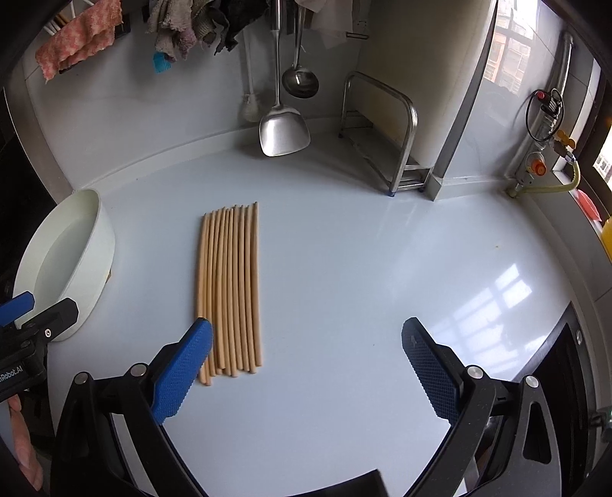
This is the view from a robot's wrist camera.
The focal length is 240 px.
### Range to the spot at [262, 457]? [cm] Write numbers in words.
seventeen centimetres

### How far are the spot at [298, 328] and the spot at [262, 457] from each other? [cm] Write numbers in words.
fifteen centimetres

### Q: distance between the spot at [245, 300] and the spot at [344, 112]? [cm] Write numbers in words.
forty-one centimetres

